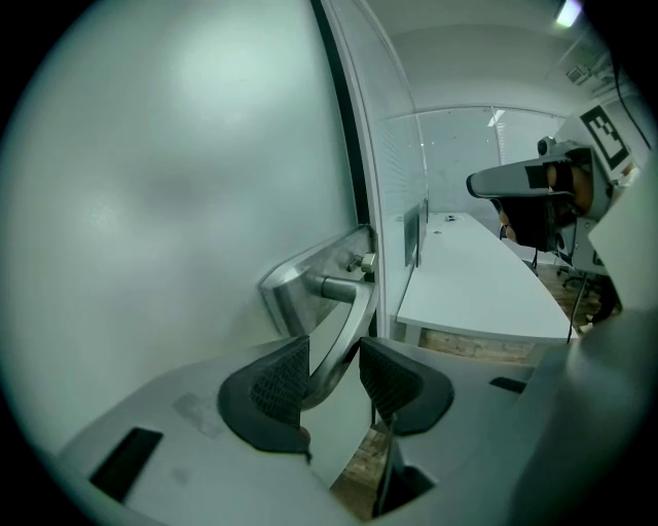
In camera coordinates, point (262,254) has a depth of 115 mm.
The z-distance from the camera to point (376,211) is 231 mm.
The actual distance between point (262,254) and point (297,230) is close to 43 mm.
